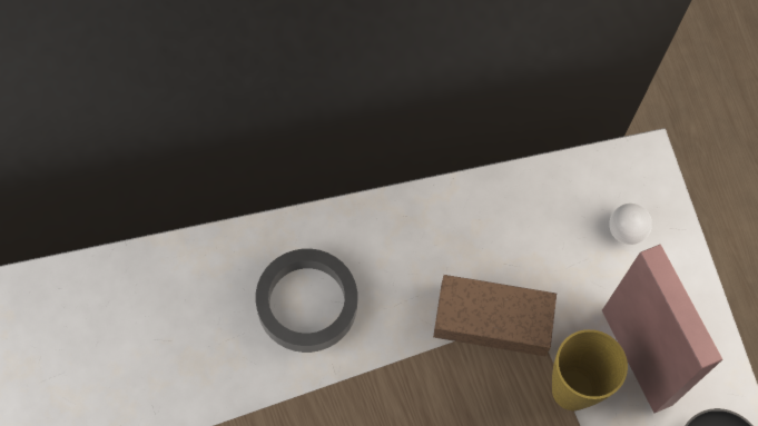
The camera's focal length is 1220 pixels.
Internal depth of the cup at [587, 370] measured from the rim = 3.8 inches
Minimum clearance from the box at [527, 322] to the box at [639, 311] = 2.0 inches
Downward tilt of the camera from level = 68 deg
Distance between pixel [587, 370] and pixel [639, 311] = 3.8 inches
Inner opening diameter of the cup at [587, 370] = 2.4 inches
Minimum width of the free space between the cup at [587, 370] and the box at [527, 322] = 0.7 inches
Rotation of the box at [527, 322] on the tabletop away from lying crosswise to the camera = 9 deg
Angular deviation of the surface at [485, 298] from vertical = 90 deg
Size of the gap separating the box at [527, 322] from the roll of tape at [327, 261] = 3.1 inches
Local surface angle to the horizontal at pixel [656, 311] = 90 deg
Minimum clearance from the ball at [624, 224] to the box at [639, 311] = 2.3 inches
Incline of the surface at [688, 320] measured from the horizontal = 0 deg
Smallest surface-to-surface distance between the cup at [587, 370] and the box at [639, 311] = 1.3 inches
